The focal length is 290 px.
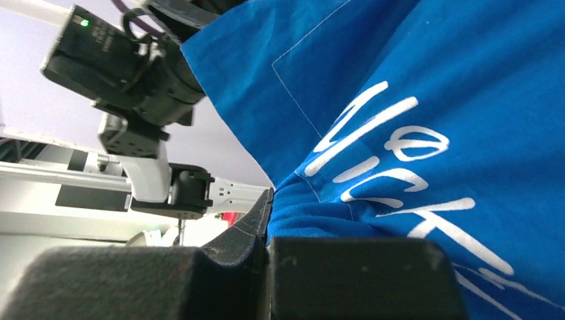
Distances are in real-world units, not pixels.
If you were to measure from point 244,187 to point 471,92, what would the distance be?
500mm

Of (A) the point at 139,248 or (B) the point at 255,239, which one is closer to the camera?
(A) the point at 139,248

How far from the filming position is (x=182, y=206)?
0.53 meters

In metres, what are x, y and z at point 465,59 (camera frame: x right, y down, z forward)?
(0.082, -0.045, 0.128)

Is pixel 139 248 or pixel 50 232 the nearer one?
pixel 139 248

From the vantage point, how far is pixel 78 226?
9.576ft

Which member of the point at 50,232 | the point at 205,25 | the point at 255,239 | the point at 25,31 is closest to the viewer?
the point at 255,239

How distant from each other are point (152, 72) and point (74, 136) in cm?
77.4

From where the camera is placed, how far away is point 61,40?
21.9 cm

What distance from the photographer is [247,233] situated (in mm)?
88

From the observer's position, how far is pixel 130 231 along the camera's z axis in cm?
303.9

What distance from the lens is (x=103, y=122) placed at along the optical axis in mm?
309

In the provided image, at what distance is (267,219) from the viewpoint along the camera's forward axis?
0.328 ft

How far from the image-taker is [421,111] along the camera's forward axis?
135 millimetres

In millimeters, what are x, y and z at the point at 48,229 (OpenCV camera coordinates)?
(-2277, 678, 2880)

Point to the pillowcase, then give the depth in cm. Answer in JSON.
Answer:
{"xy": [402, 132], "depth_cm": 13.8}

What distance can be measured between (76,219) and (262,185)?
2.75 metres
